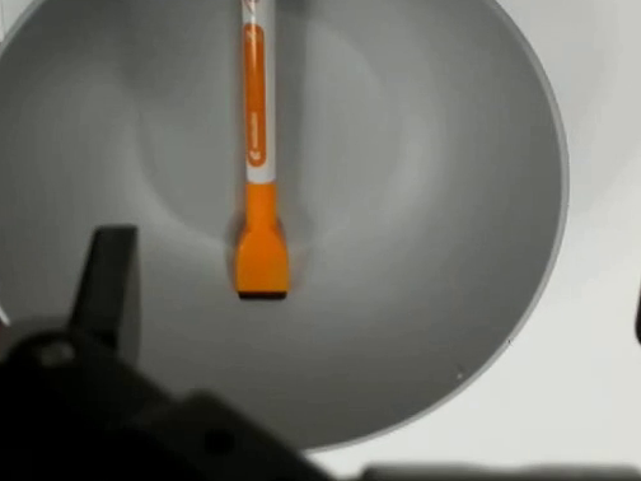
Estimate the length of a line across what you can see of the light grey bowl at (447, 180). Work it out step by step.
Real size ≈ 16.7 cm
Edges: (3, 41), (547, 275)
Size in pixels = √((547 - 3)² + (275 - 41)²) = 592 px
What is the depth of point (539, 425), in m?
0.37
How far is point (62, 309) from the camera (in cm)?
29.6
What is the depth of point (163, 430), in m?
0.09
